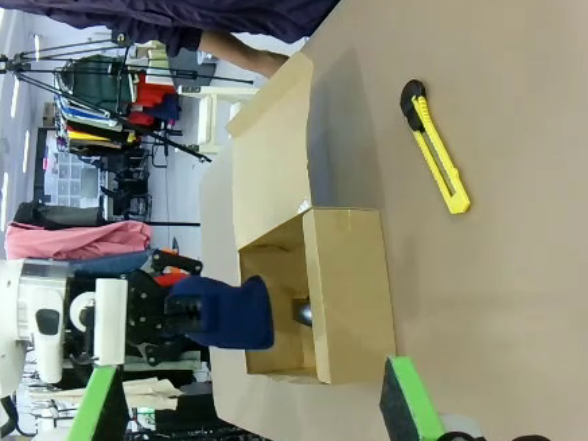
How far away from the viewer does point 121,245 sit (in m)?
2.214

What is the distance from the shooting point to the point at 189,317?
45.2 cm

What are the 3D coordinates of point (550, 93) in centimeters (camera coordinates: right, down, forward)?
(19.6, -9.6, 32.6)

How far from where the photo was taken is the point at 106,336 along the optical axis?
1.277 ft

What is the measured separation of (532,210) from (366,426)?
33.0cm

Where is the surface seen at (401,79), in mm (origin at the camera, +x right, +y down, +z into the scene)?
(115, -148, 494)

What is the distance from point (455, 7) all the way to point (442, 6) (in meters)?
0.019

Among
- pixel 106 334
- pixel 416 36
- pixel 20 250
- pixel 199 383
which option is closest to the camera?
pixel 106 334

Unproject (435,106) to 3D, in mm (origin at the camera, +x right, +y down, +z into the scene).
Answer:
(137, -109, 448)

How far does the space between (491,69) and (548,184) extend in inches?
4.48

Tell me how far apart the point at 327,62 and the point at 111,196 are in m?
5.095

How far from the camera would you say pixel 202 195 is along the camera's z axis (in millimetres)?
1183

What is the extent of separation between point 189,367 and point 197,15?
1.877 metres

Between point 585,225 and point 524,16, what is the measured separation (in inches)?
6.74

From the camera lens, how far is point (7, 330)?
41.8cm

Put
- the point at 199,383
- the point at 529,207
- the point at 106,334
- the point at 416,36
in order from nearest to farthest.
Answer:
the point at 529,207, the point at 106,334, the point at 416,36, the point at 199,383

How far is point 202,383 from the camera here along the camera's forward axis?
94.06 inches

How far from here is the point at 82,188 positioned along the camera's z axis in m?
5.100

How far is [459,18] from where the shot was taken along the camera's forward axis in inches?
16.12

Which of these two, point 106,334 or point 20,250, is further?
point 20,250

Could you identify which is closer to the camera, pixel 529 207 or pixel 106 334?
pixel 529 207

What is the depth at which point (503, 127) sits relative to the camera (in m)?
0.373

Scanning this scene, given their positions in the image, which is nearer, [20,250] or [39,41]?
[20,250]
